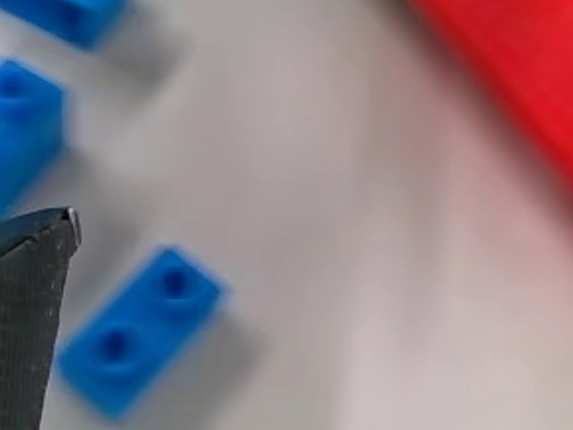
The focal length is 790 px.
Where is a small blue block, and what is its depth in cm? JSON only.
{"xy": [157, 312], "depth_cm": 15.1}
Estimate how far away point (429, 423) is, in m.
0.164
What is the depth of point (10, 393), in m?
0.080
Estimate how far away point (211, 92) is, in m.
0.202
